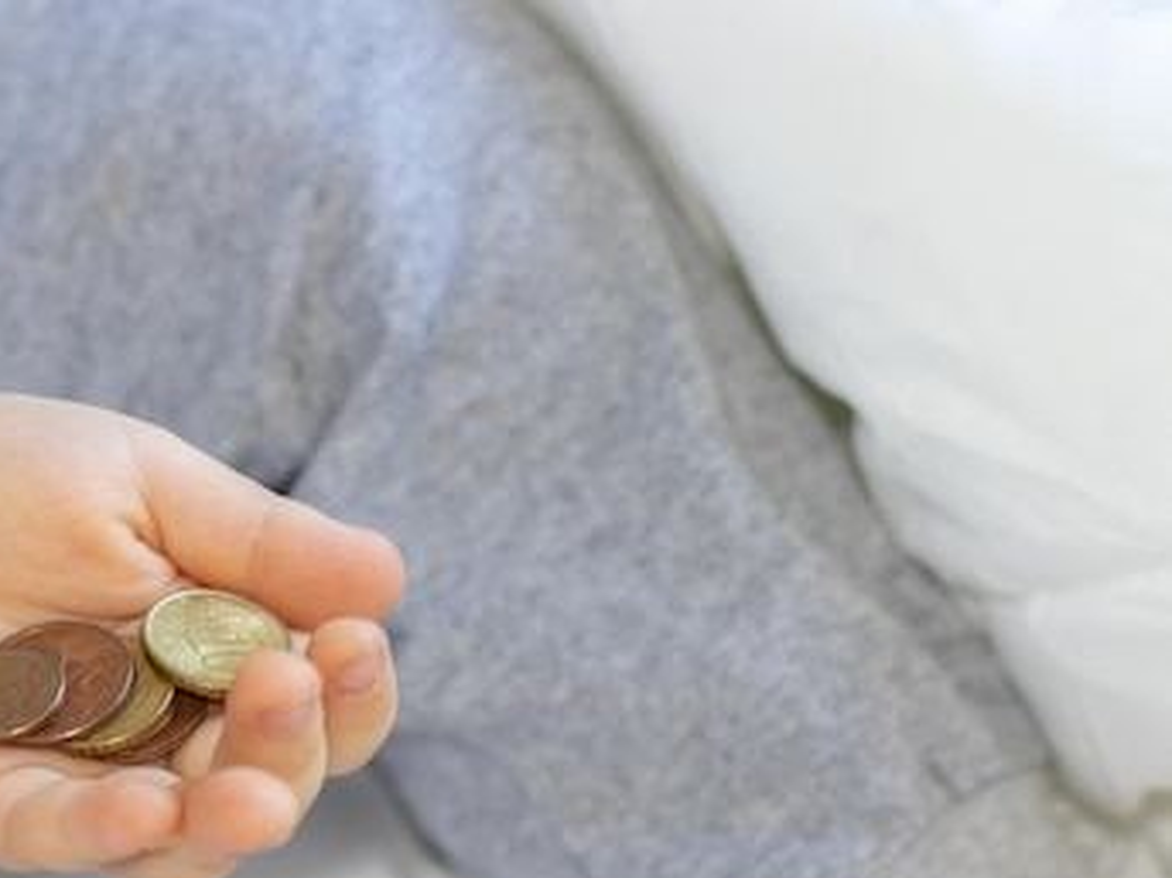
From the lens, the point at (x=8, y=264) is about 0.715 meters away.
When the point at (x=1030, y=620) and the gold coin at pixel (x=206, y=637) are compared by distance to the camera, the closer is the gold coin at pixel (x=206, y=637).
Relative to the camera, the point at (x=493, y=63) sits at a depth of 0.714 meters.
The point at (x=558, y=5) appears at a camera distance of 0.722 meters.
